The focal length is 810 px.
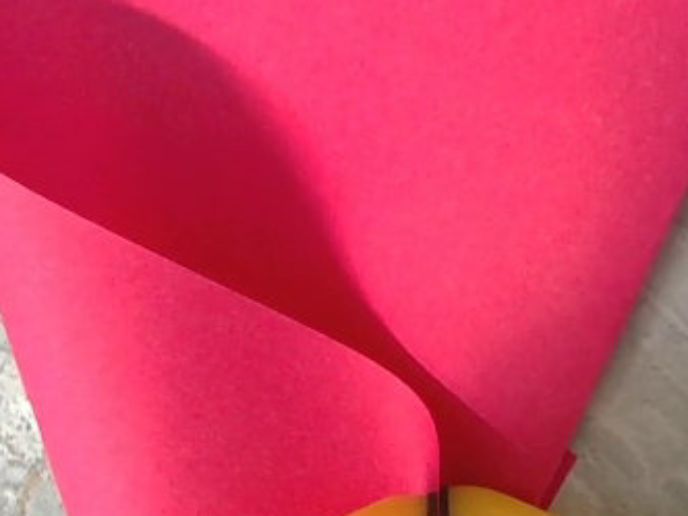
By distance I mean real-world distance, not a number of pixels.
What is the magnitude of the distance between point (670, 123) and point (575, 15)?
0.047 ft

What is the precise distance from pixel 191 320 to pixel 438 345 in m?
0.03

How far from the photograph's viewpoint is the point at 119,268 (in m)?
0.10

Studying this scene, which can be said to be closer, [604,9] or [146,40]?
[604,9]

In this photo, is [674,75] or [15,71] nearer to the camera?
[674,75]

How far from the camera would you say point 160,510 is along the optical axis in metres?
0.10

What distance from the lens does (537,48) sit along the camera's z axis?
0.266 ft

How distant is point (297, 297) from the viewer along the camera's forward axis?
0.322ft

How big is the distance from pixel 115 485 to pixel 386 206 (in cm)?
5.0

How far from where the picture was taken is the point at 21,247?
0.11m

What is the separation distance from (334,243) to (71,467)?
1.90 inches

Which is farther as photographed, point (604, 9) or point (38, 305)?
point (38, 305)

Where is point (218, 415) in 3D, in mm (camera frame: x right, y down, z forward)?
(-15, 19, 101)

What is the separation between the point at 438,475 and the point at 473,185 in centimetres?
3.2

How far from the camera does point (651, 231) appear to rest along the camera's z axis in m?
0.08

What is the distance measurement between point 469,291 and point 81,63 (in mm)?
59

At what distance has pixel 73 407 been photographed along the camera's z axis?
108mm

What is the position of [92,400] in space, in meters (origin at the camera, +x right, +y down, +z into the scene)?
(-0.031, 0.018, 0.106)

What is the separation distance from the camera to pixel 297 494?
0.325ft

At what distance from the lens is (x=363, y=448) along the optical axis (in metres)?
0.10

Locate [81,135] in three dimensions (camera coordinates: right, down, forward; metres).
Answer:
(-0.033, -0.016, 0.107)
